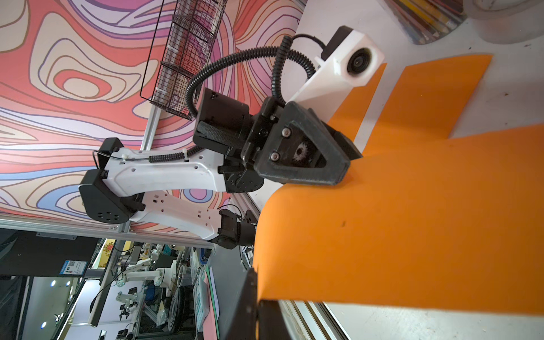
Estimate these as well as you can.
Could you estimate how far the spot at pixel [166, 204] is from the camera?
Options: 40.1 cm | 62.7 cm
40.1 cm
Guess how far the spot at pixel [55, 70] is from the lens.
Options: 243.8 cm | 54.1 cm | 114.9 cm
54.1 cm
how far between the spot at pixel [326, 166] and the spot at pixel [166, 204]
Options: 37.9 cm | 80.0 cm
37.9 cm
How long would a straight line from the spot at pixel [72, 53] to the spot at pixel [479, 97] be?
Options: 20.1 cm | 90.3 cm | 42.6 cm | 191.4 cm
90.3 cm
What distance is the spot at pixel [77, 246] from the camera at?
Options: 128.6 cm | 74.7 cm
74.7 cm
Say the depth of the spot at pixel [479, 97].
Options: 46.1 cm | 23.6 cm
23.6 cm
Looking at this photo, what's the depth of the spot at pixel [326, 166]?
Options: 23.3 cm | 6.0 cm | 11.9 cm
11.9 cm
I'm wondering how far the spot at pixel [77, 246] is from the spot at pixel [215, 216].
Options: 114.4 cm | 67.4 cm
67.4 cm
